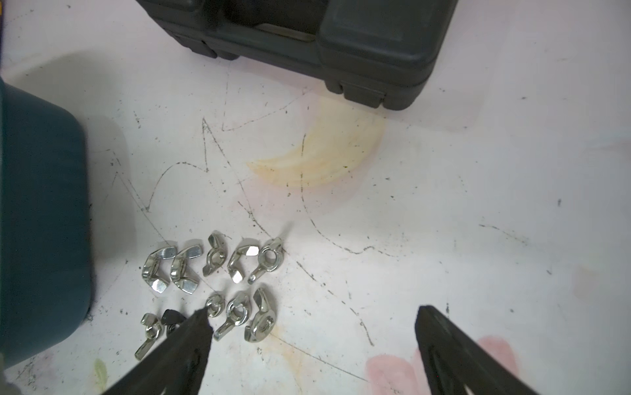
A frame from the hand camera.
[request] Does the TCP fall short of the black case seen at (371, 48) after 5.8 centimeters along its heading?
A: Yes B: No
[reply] A: Yes
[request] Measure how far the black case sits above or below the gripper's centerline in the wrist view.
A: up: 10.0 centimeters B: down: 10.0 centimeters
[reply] A: up: 10.0 centimeters
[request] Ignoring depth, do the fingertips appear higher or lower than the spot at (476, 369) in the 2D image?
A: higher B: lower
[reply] A: higher
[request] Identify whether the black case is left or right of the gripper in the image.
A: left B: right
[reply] B: right
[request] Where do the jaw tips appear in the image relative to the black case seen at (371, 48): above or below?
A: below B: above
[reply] A: below
